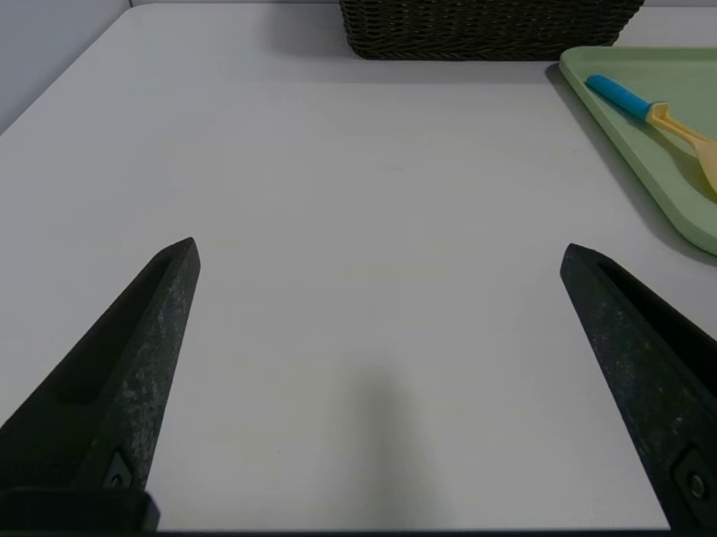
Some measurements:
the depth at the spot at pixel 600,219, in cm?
28.2 centimetres
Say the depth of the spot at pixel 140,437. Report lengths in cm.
8.4 centimetres
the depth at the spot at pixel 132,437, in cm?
8.0 centimetres
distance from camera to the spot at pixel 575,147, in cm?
34.0 centimetres
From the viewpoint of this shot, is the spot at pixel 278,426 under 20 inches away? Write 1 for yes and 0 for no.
1
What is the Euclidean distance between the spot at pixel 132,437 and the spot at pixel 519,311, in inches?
7.4 inches
